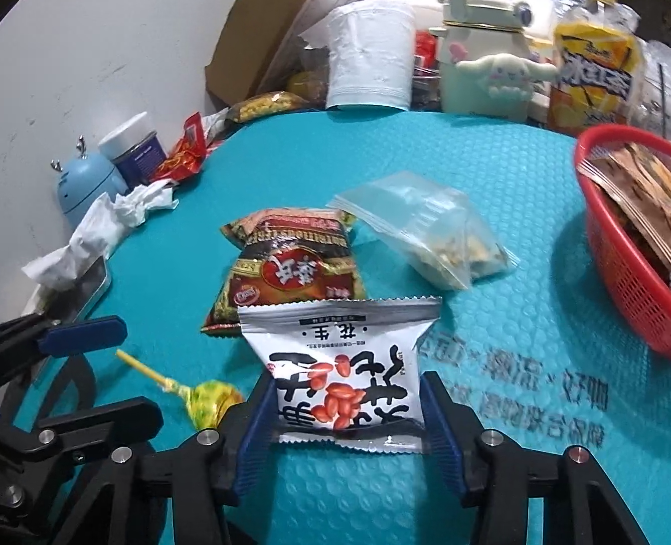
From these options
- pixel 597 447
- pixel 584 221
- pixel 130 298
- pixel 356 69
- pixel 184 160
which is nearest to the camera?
pixel 597 447

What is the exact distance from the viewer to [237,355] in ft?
0.504

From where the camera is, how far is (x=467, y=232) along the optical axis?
13.0 centimetres

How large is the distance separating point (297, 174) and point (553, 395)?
0.237 m

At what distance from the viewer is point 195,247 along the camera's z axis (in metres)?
0.225

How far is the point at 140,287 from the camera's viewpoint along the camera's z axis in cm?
21.2

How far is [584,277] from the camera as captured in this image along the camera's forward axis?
0.135m

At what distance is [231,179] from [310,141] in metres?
0.084

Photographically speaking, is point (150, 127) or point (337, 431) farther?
point (150, 127)

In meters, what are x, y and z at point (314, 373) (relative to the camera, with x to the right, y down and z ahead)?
(-0.008, 0.037, 0.108)

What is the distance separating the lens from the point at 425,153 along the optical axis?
8.88 inches

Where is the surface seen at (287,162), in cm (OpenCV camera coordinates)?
(-4.5, -10.1, 26.9)

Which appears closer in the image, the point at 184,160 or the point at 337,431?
the point at 337,431

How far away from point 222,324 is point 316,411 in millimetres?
55

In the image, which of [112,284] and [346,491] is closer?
[346,491]

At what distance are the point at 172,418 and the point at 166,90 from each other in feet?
1.460

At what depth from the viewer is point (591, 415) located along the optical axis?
0.090 meters

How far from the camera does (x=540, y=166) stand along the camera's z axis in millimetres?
189

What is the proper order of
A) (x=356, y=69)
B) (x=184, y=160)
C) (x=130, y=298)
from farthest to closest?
(x=184, y=160), (x=356, y=69), (x=130, y=298)

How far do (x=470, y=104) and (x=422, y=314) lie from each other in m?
0.243

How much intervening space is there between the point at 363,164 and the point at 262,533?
247 millimetres

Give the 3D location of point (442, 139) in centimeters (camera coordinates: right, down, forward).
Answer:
(8.7, -11.2, 23.0)

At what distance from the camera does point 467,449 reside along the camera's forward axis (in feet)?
0.215
